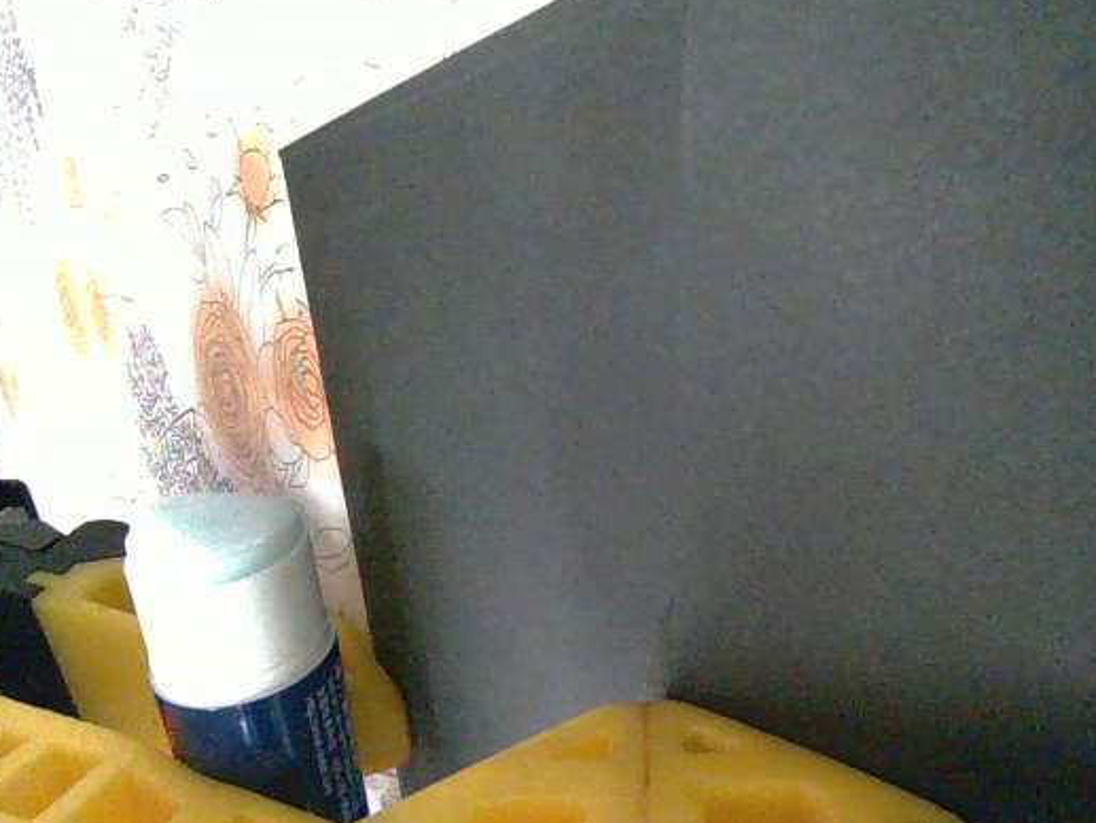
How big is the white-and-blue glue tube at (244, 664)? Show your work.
True size ≈ 4.4 cm
Opposite edges: (205, 494), (275, 798)
Size in pixels = sqrt((275 - 205)^2 + (798 - 494)^2) = 312 px
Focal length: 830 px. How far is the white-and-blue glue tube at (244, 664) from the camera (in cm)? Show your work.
Depth = focal length * true size / size in pixels = 830 * 4.4 / 312 = 11.7 cm
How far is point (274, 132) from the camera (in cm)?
13.5
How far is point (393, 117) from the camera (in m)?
0.107
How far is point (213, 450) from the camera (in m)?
0.196
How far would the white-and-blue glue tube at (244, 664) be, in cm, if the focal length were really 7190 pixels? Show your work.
Depth = focal length * true size / size in pixels = 7190 * 4.4 / 312 = 101.4 cm
